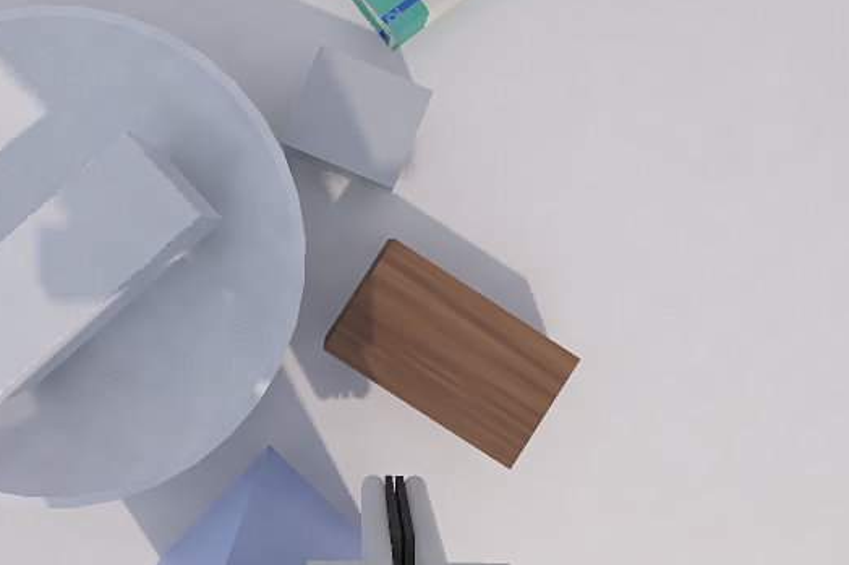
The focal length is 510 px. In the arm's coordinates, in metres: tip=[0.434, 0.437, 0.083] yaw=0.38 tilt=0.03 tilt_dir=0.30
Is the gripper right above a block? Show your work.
Block: at (449, 352)
Spot straight below the gripper: (385, 460)
Gap right in the image ≈ 0.017 m
Gap up in the image ≈ 0.040 m
Image right, in the arm's axes = (cos(yaw), sin(yaw)) = (cos(0.38), sin(0.38)) = (0.929, 0.371)
Image up, in the arm's axes = (-sin(yaw), cos(yaw)) = (-0.371, 0.929)
Move = gap right · image right + gap up · image up = 0.017 · (0.929, 0.371) + 0.040 · (-0.371, 0.929) = (0.001, 0.043) m
Goal = tip + move = (0.434, 0.437) + (0.001, 0.043) = (0.435, 0.480) m
Distance to move = √(0.001² + 0.043²) = 0.043 m
Lined up (within 0.02 m)? 0.043 ≥ 0.02, so no
